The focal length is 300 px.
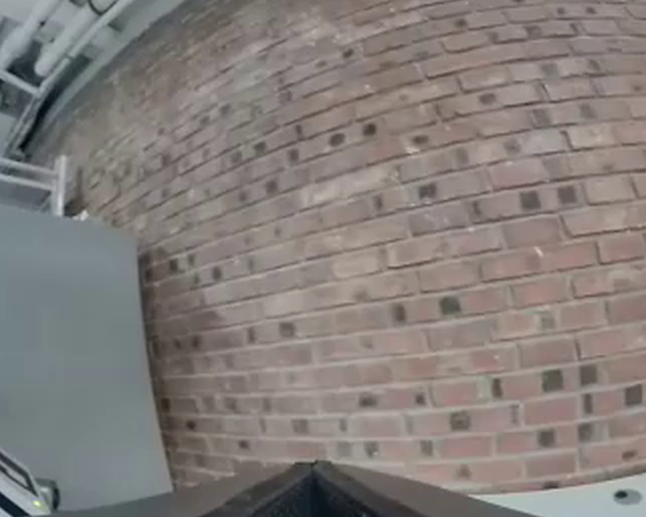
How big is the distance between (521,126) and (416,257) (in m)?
0.359

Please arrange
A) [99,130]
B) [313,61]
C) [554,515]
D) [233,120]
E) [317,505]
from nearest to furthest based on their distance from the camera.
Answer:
[317,505], [554,515], [313,61], [233,120], [99,130]

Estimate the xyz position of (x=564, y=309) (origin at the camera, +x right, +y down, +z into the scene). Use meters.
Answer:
(0.461, 0.080, 0.494)

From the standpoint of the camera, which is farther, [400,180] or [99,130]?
[99,130]

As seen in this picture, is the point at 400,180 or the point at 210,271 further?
the point at 210,271

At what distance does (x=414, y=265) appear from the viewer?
0.608 m

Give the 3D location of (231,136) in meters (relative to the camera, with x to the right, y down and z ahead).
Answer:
(-0.251, -0.347, 0.829)

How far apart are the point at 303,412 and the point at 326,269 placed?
1.104 ft

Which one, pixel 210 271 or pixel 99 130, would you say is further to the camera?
pixel 99 130

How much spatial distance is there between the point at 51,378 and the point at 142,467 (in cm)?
34.6

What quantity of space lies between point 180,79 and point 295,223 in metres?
0.735

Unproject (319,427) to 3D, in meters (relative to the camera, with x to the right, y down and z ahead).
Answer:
(-0.005, 0.381, 0.624)

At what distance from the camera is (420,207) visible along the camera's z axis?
62.1 cm

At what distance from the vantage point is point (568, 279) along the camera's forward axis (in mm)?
500

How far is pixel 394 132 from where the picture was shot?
66.4 cm

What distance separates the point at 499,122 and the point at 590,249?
0.312 metres

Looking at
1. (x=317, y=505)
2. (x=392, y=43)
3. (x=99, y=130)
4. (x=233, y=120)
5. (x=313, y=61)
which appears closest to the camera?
(x=317, y=505)

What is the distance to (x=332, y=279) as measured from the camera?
66.6 cm

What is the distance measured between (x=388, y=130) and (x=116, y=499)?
1.098 m

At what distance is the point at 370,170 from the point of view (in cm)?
67.0

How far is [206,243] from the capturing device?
0.807 m

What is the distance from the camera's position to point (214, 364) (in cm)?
74.9

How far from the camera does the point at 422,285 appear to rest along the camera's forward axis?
59.7 centimetres
